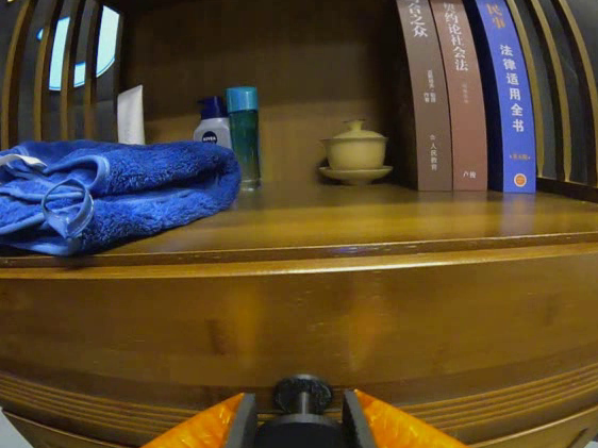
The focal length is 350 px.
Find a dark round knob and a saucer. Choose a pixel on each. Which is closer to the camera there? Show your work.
Dark round knob: pixel (301, 438), depth ≈ 11.0 cm
Saucer: pixel (356, 177), depth ≈ 38.3 cm
Compare the depths: 11.0 < 38.3
Closer to the camera: dark round knob
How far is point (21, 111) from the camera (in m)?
0.23
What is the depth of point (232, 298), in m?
0.13
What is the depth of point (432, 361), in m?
0.13
